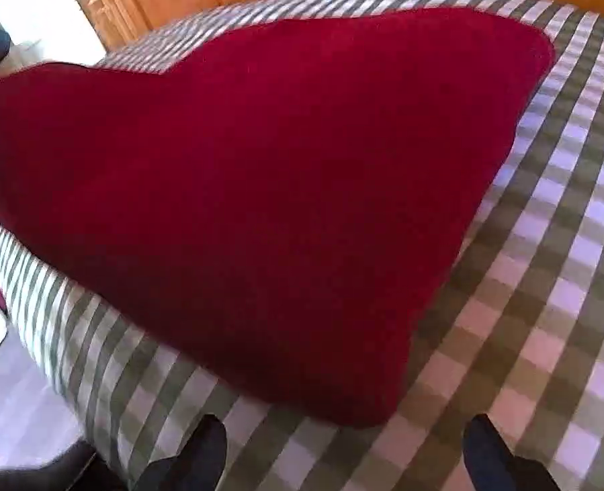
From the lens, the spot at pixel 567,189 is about 7 inches away.
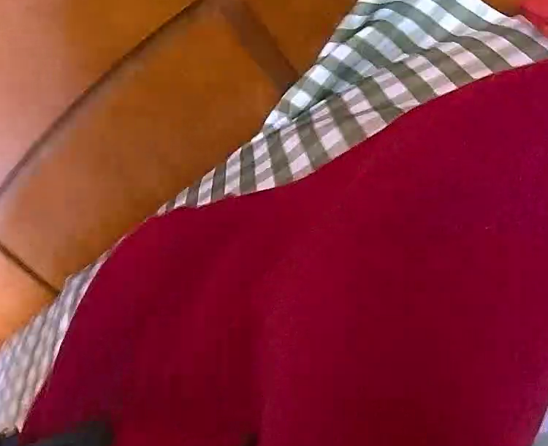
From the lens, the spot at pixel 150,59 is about 16 inches away.
